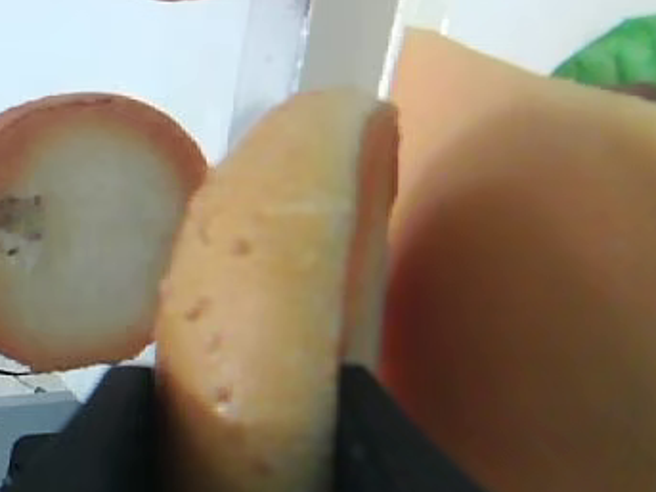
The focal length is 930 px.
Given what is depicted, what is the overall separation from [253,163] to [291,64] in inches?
6.05

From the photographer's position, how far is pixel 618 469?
0.149 m

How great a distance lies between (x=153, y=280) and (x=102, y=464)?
0.743 ft

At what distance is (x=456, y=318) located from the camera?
0.576ft

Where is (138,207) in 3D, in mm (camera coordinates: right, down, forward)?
(-62, -13, 302)

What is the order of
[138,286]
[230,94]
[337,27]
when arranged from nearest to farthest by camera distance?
1. [337,27]
2. [138,286]
3. [230,94]

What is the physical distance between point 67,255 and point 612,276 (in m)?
0.189

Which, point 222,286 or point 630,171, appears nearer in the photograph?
point 222,286

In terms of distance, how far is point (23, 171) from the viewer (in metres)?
0.277

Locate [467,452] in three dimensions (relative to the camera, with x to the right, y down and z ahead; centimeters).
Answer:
(2.5, 3.7, 17.2)

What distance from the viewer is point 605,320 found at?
151mm

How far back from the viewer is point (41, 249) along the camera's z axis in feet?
0.936

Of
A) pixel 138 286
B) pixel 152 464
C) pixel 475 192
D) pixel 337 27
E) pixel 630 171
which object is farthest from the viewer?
pixel 138 286

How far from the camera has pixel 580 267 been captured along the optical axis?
0.510 feet

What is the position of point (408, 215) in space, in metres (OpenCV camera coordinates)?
(0.016, -0.006, 0.188)

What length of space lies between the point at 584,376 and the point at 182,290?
0.073 metres

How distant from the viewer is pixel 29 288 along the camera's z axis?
11.25 inches

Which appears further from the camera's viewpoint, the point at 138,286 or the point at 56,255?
the point at 138,286

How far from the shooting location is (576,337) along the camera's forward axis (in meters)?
0.155

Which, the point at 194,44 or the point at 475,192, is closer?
the point at 475,192

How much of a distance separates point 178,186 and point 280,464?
0.714 ft

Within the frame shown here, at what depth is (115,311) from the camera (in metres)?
0.306

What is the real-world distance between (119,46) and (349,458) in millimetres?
340
